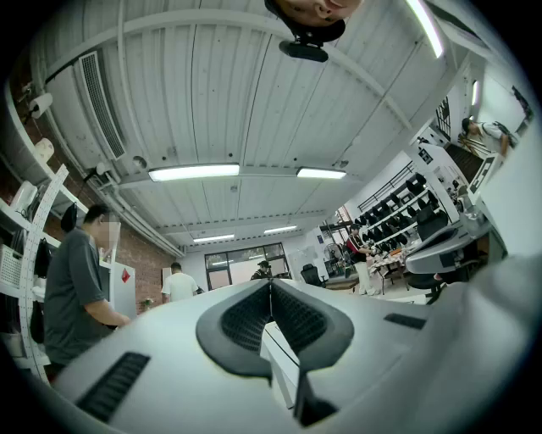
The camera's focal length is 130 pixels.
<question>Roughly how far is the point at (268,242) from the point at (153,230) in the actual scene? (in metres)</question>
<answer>roughly 4.16 m</answer>
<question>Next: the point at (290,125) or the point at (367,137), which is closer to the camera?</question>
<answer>the point at (290,125)</answer>
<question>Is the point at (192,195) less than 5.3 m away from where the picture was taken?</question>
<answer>yes</answer>
